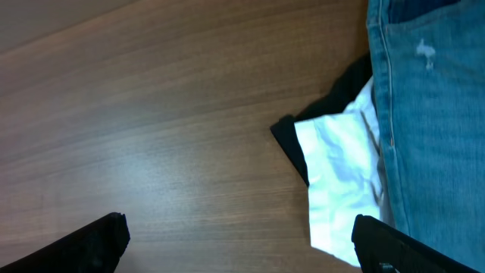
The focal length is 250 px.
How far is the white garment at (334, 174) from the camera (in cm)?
26.5
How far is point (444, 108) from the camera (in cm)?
23.6
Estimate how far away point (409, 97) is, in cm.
25.0
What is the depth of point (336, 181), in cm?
26.8
